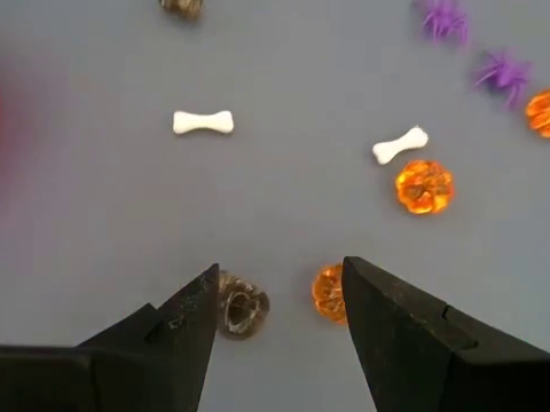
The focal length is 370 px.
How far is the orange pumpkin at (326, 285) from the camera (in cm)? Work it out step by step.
Real span: about 2.1 cm
Edge pixels: (325, 266), (329, 319)
Apparent span = sqrt((329 - 325)^2 + (319 - 266)^2) = 53 px
Distance = focal length * real span / apparent span = 370 * 2.1 / 53 = 14.7 cm
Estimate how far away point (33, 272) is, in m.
0.14
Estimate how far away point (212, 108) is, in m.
0.16
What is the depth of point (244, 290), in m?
0.14
